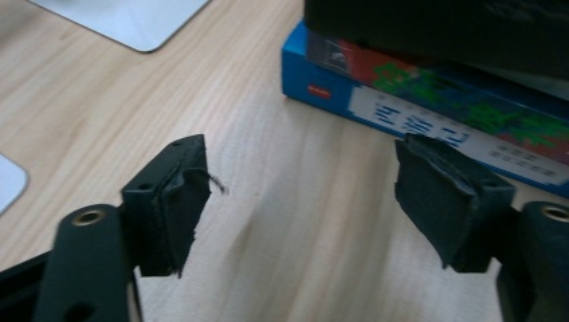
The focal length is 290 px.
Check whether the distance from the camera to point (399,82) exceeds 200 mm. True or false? False.
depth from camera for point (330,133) It's 13.8 cm away.
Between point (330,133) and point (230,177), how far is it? The distance is about 5.1 cm.
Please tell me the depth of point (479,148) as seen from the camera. 11.5 cm, roughly.
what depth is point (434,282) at Around 10.6 cm.
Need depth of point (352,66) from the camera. Looks like 10.5 cm.
